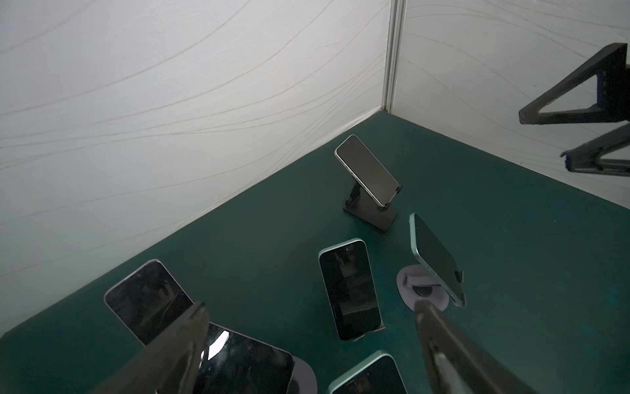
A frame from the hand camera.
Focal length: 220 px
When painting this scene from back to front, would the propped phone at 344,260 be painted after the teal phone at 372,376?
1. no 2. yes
1.
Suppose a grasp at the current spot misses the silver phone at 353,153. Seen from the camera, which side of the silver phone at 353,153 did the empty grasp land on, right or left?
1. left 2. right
1.
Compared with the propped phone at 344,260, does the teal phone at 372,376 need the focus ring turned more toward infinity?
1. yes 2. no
2.
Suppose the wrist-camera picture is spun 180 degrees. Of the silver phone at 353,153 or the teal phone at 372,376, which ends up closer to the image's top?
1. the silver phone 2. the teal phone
2.
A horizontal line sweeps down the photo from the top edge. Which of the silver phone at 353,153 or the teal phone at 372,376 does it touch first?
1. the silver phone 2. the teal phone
1.
